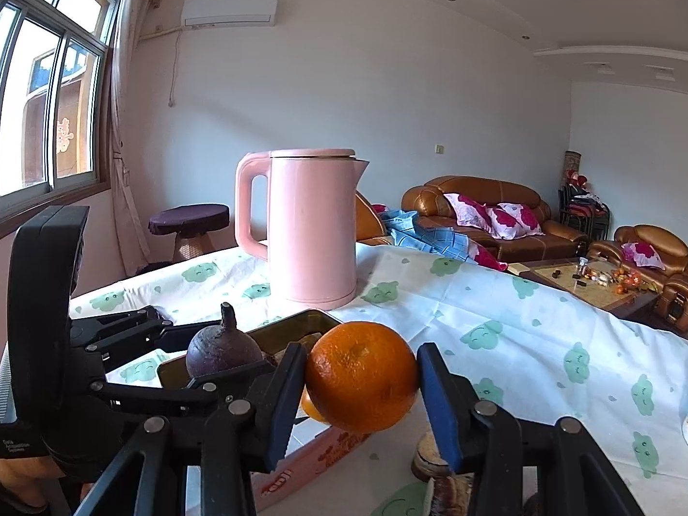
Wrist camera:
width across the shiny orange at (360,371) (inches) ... 1.7
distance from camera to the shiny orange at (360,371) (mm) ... 102
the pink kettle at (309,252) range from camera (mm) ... 410
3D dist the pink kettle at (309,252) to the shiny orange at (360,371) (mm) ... 322
